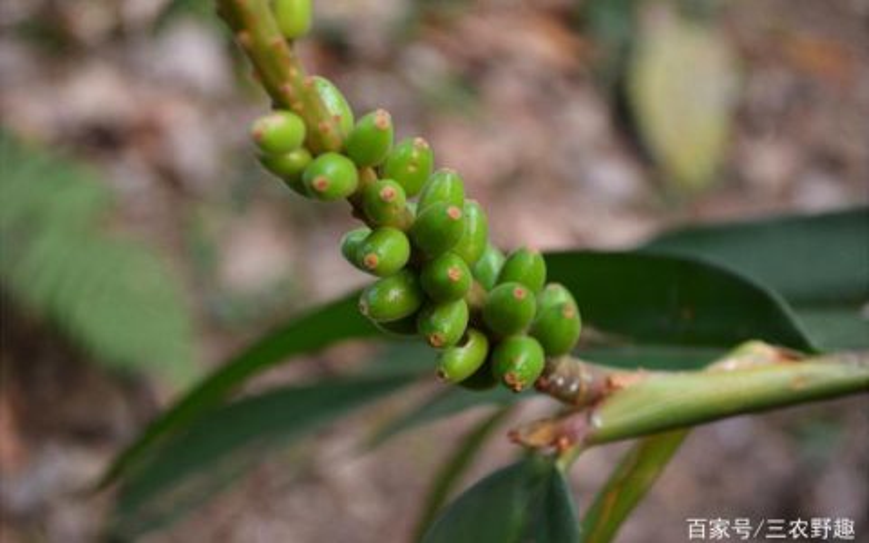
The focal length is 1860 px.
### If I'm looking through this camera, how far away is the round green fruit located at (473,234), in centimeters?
Around 32.3cm.

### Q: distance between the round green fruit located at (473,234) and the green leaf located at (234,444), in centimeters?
Straight line: 18.9cm.

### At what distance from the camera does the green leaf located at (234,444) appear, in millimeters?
That's 494mm.

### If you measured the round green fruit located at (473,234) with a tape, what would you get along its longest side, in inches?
It's about 0.4in long.

